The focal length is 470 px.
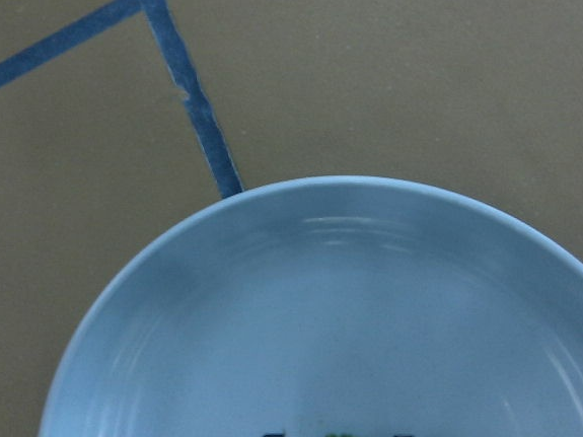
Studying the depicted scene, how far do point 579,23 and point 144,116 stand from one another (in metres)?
0.16

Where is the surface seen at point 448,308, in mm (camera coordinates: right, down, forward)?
(52, 30, 156)

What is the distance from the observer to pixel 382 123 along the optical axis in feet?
0.55

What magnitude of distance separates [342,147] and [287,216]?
37 millimetres

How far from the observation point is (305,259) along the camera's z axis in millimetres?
163

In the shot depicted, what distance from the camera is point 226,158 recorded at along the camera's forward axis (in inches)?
7.00

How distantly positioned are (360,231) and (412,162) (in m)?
0.03

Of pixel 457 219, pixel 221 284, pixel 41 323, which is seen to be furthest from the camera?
pixel 41 323

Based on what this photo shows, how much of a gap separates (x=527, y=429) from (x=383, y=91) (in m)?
0.12

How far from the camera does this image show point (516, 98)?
16.1 cm

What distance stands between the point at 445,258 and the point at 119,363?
11.6 centimetres

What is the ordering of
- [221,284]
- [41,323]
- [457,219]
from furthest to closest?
1. [41,323]
2. [221,284]
3. [457,219]

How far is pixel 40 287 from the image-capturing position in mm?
188

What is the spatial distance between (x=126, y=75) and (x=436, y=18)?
4.75 inches

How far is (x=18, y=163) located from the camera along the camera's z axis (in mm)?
193

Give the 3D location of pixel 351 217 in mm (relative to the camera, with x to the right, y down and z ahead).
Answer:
(19, 0, 151)

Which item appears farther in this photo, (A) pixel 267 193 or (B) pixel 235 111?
(B) pixel 235 111

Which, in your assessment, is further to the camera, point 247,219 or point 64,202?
point 64,202

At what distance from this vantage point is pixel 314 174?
0.17 m

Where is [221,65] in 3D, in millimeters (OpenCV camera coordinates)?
(-27, -59, 180)

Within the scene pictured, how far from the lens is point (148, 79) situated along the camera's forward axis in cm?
18.5

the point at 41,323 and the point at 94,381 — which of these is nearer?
the point at 94,381

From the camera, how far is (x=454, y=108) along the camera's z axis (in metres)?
0.16
